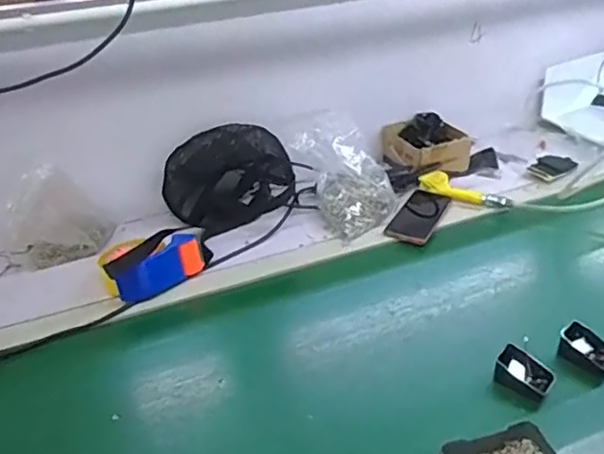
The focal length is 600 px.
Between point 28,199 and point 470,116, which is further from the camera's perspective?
point 470,116

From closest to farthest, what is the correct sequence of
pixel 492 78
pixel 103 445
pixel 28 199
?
pixel 103 445
pixel 28 199
pixel 492 78

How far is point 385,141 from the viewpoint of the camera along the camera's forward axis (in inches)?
48.96

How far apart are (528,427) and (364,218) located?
0.497 meters

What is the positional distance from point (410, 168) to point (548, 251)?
0.983 feet

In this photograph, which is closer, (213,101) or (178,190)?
(178,190)

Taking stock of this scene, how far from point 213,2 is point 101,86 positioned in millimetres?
273

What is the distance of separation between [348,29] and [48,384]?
0.961m

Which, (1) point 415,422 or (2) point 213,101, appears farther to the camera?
(2) point 213,101

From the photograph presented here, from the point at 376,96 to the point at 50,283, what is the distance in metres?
0.840

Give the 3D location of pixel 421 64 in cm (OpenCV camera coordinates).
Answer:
(27.5, -37.4, 137.5)

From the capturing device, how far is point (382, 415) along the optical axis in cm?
71.7

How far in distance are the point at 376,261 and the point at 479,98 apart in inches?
23.10

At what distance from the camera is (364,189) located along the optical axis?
3.549ft

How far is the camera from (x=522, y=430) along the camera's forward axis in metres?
0.639

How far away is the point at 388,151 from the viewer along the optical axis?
1227 millimetres

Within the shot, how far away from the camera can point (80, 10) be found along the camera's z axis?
101.6cm

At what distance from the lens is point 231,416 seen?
28.28 inches

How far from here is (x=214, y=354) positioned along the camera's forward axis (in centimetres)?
80.8

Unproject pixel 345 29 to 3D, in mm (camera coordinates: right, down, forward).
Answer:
(97, -444, 1336)

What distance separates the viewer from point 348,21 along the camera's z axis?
1329mm

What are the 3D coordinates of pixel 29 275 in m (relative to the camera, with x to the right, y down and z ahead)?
(-0.466, 0.083, 1.019)

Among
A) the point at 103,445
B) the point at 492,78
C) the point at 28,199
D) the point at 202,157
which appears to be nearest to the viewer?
the point at 103,445
